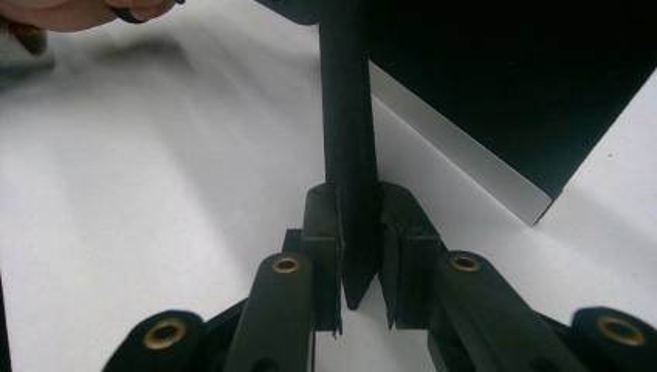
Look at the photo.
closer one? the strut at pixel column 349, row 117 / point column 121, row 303 strut at pixel column 349, row 117
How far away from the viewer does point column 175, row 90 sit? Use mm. 210
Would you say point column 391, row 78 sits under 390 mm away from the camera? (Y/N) Y
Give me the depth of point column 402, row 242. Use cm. 7.3
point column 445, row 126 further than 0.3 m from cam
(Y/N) N
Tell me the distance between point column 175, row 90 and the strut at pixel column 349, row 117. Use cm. 16.4
